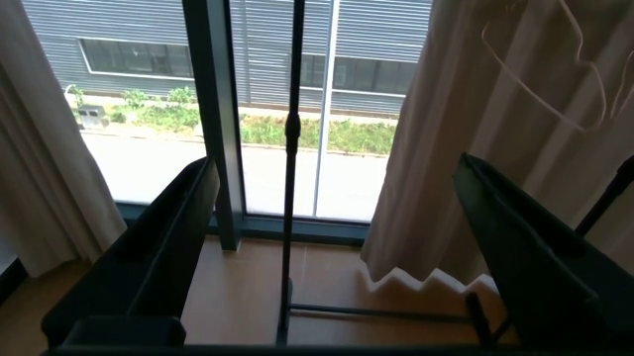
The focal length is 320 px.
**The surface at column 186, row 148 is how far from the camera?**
about 129.4 centimetres

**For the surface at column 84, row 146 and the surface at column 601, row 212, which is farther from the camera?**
the surface at column 84, row 146

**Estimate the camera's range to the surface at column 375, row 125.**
about 120.5 centimetres

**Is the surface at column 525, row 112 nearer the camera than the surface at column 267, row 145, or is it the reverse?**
the surface at column 525, row 112

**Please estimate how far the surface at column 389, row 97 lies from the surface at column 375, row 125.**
about 11.7 centimetres

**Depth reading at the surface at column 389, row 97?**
about 113.3 centimetres

